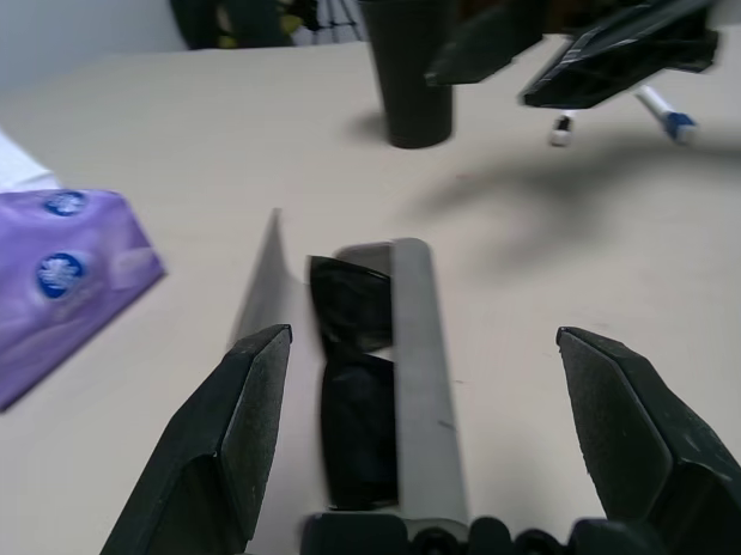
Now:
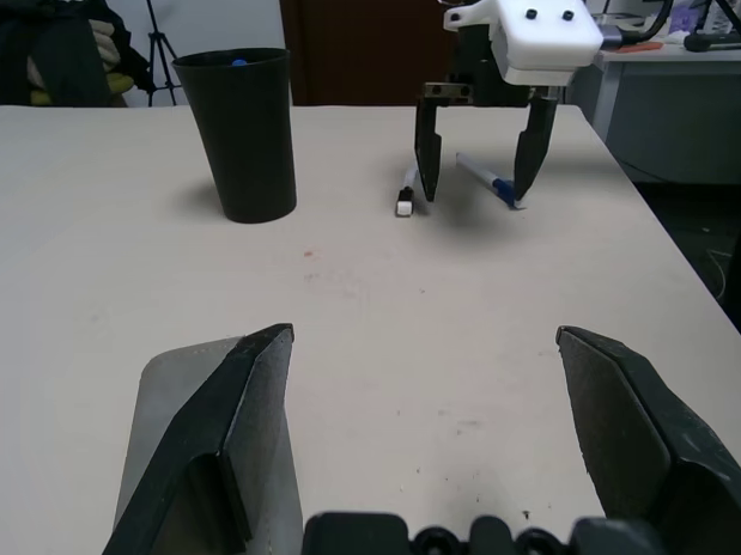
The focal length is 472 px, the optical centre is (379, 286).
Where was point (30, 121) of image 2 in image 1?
[226, 61]
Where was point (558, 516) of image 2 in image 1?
hidden
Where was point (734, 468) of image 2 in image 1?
on the gripper
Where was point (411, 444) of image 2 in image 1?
[543, 338]
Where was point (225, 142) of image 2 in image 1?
[396, 73]
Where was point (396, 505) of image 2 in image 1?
[524, 380]
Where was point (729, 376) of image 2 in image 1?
out of view
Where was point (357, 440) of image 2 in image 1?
[495, 329]
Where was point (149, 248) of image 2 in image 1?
[325, 168]
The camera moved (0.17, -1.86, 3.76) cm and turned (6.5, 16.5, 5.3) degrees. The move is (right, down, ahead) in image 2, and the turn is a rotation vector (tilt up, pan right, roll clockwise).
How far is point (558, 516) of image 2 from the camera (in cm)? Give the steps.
In image 1: hidden, so can't triangulate
Depth ≈ 16.2 cm
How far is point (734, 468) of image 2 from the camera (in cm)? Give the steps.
In image 1: it moves with the camera, so can't triangulate
Depth ≈ 6.8 cm
